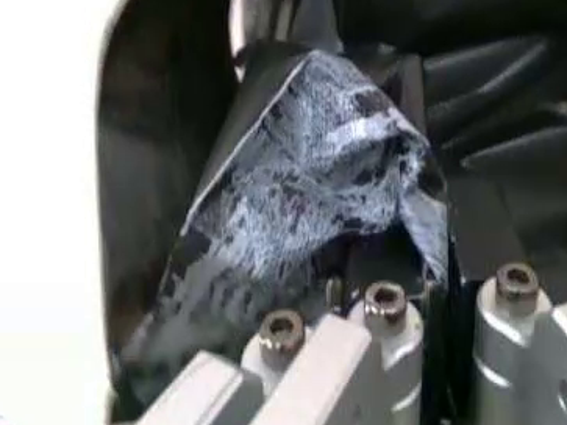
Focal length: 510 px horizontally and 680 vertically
> i need the depth for point (25, 77)
0.403 meters.
> Point (505, 61) is how far from the camera?
0.241 meters.
> What's the 3D distance point (75, 128) to point (508, 60)?
0.317 meters.
> does point (46, 414) sit closer to the lens than point (38, 0) does
(yes/no)
No.
> Depth to point (3, 36), please.
0.395 meters.
> Is it more than 0.4 meters from the camera to point (508, 60)? (yes/no)
No.
